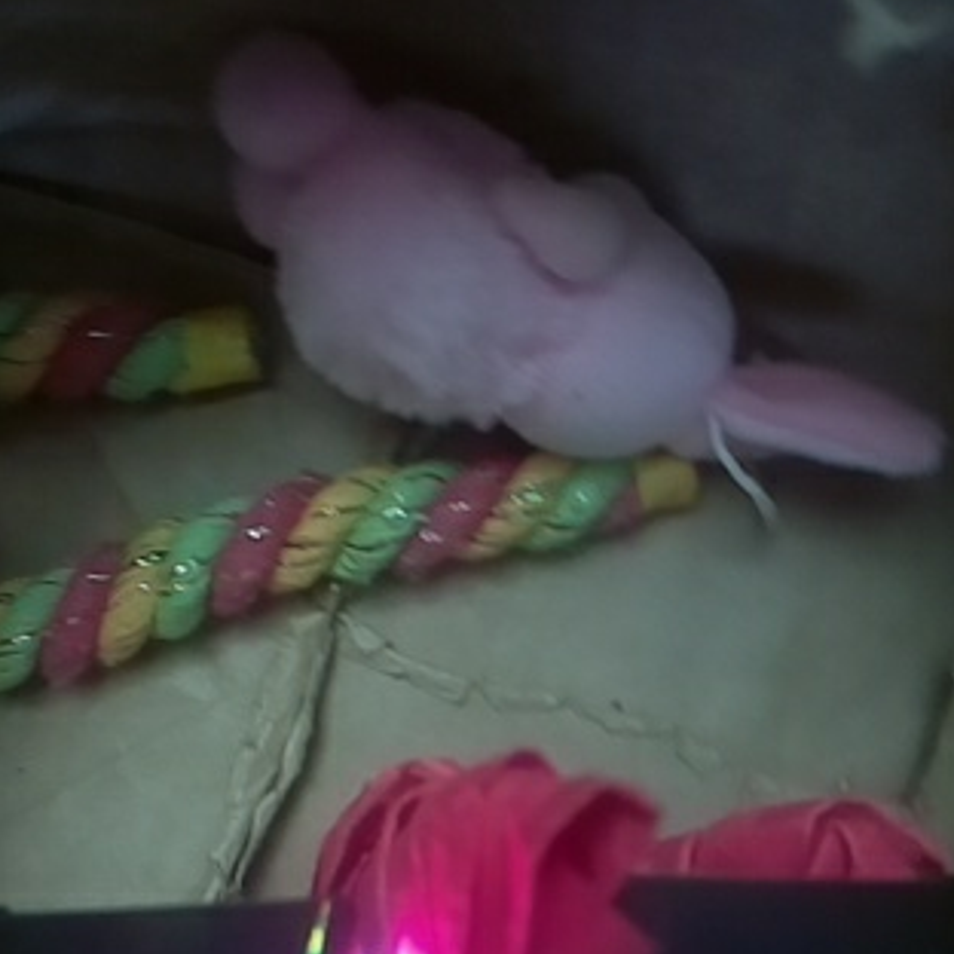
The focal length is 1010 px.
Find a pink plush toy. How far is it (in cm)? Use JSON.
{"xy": [460, 285], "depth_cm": 12.5}
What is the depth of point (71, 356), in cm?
16.2
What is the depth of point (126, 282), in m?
0.174
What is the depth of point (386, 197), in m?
0.123
